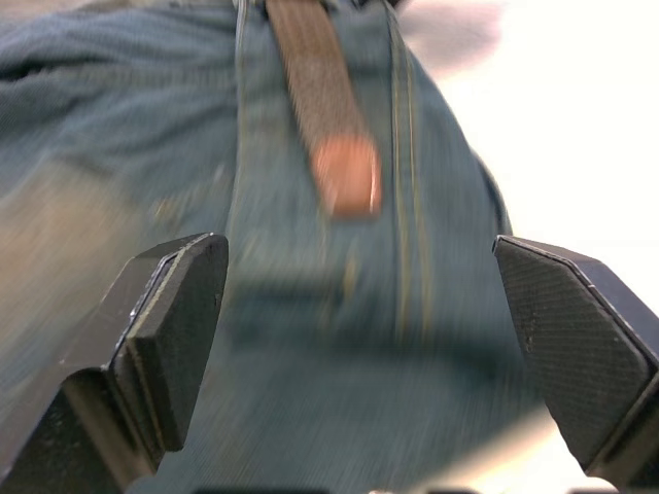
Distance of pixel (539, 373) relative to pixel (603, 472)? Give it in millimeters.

approx 19 millimeters

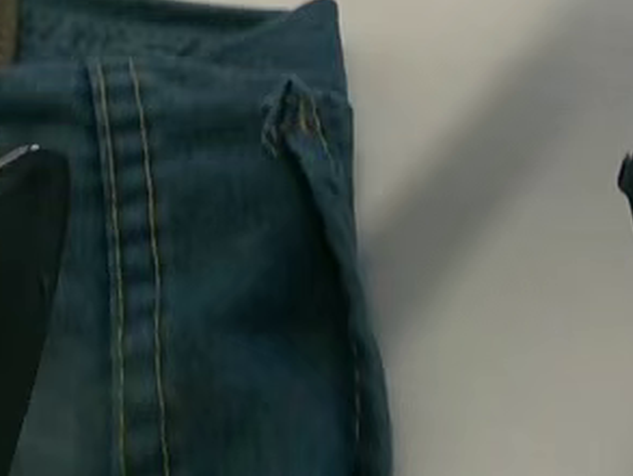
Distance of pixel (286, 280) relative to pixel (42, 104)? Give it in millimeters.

approx 60 millimeters

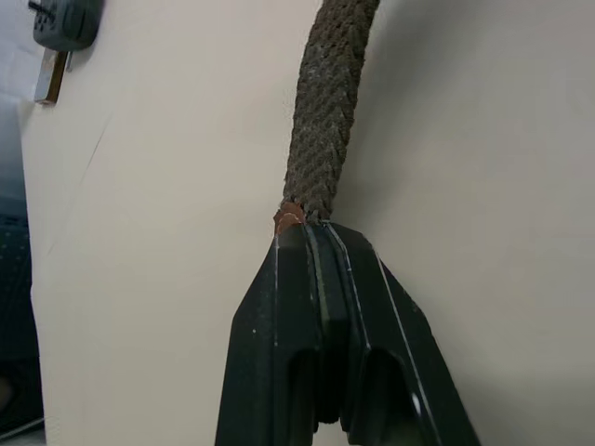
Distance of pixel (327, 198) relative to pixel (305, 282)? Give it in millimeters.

approx 37 millimeters

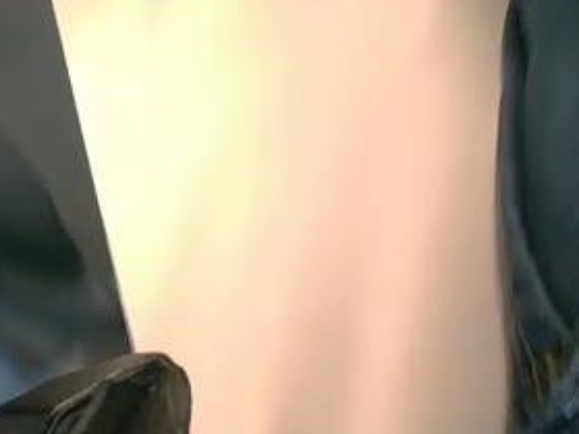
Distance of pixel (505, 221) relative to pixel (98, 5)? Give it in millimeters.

approx 149 millimeters

